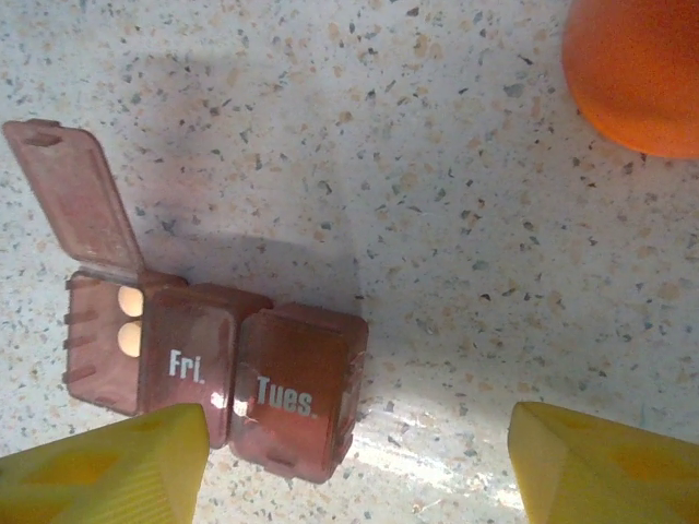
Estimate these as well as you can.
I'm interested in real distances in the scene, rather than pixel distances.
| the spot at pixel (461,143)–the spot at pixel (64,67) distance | 5 inches |
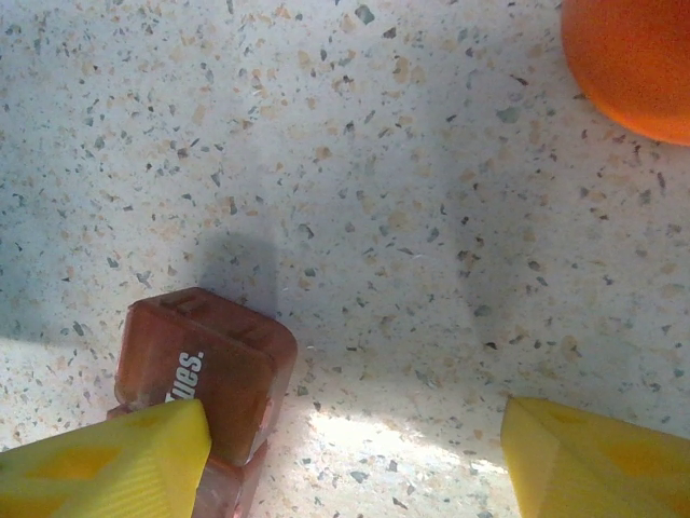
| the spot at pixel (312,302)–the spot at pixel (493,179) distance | 2 inches |
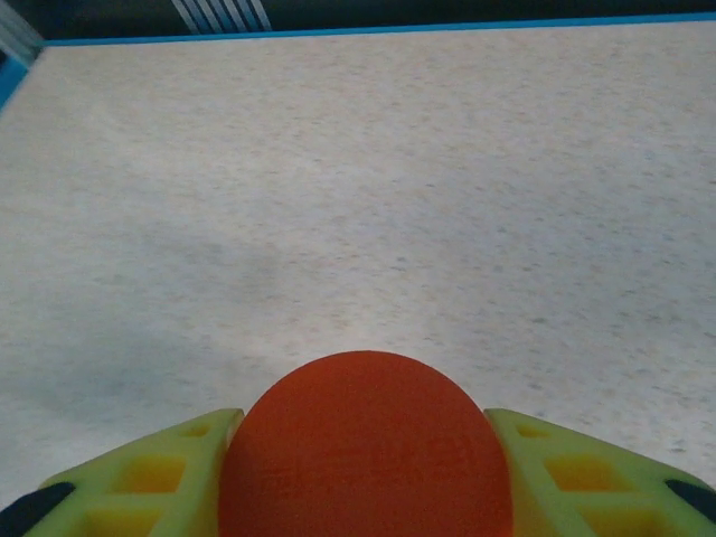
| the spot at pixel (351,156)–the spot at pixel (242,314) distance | 7 inches |
